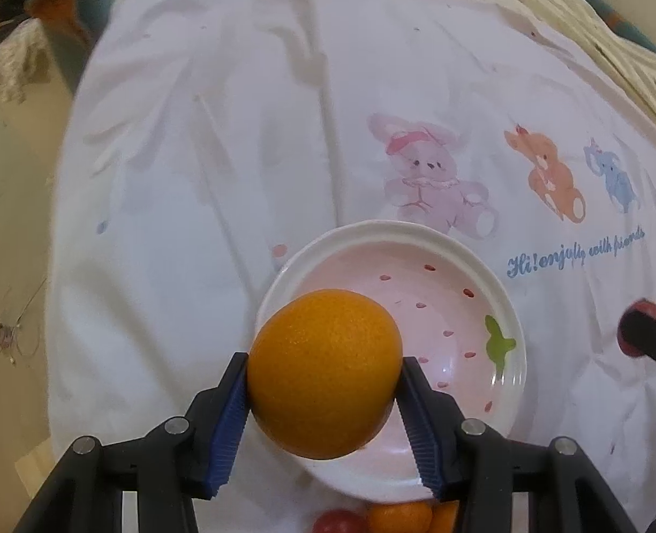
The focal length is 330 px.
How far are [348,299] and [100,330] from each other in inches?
7.18

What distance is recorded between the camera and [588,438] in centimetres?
19.9

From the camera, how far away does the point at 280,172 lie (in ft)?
0.883

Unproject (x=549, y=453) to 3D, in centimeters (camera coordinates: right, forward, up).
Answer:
(5.6, 6.0, -4.7)

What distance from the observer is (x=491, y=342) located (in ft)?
0.760

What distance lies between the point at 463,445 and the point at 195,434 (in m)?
0.067

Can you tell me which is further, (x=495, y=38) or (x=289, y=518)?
(x=495, y=38)

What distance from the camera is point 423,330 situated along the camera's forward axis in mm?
243

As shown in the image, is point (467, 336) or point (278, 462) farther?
point (467, 336)

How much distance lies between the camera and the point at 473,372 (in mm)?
228

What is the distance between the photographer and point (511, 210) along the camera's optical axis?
28.9 centimetres

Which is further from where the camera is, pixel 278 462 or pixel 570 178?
pixel 570 178

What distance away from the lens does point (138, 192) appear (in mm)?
221

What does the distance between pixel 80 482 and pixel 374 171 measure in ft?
0.965

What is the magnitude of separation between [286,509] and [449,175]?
311mm

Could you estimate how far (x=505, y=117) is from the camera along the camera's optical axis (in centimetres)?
34.7

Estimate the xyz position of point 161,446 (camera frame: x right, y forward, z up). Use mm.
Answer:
(-40, 63, -43)
